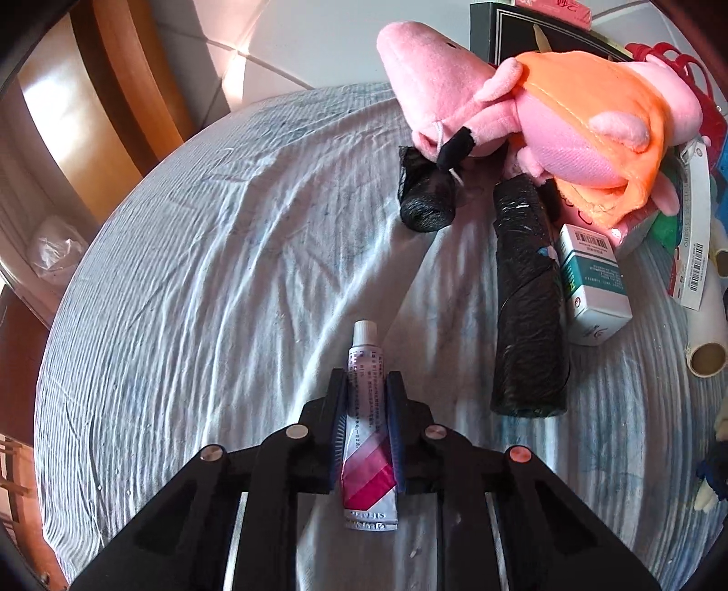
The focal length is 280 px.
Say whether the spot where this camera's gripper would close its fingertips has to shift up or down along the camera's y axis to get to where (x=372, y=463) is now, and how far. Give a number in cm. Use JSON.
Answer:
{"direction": "down", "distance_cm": 2.7}

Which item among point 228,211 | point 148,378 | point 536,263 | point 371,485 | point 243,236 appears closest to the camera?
point 371,485

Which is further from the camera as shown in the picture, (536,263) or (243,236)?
(243,236)

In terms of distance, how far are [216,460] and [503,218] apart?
0.18 m

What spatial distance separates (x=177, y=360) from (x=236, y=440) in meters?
0.07

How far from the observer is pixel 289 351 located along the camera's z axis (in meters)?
0.14

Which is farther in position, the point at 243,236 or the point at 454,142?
the point at 243,236

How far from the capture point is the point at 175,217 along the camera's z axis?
9.17 inches

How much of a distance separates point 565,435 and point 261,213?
0.841 feet

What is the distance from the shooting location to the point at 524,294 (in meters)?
0.12

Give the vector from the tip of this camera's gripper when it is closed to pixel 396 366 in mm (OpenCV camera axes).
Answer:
(16, -7, 2)

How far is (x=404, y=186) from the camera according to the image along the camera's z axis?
16.4cm

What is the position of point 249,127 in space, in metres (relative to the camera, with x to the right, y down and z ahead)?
(-0.174, -0.278, 0.336)

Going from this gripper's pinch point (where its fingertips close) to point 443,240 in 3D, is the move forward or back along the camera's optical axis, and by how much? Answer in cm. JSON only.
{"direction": "forward", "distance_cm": 3.5}

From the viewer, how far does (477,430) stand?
0.11 meters

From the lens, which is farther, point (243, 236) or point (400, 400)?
point (243, 236)

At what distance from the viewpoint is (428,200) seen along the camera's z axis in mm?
158

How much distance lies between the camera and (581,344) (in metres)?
0.12

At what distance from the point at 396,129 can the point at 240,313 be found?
0.25 meters

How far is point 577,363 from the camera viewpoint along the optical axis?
122 millimetres

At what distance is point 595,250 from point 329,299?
0.16 meters

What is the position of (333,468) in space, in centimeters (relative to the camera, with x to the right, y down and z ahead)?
(-0.9, 4.6, 7.1)

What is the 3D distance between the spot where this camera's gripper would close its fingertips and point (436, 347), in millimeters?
40

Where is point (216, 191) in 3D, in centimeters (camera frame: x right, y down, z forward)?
(-15.2, -12.1, 24.3)

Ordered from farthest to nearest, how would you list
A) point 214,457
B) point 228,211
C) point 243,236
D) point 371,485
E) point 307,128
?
point 307,128
point 228,211
point 243,236
point 371,485
point 214,457

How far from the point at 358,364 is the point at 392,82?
173 mm

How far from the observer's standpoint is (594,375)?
11.6 centimetres
